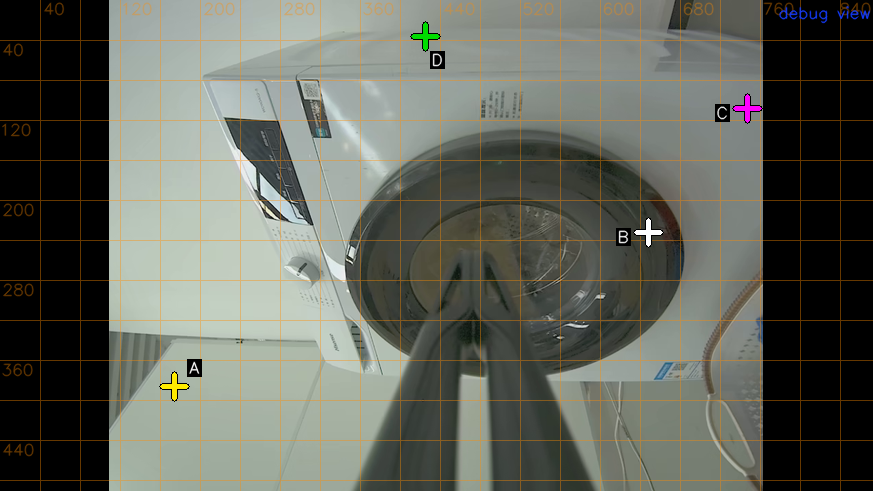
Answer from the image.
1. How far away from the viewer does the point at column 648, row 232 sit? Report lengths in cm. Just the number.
39.2
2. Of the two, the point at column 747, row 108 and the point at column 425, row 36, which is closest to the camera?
point at column 747, row 108
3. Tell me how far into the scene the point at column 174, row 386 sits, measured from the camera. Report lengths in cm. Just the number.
152.3
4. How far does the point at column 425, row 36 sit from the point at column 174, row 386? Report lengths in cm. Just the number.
173.5
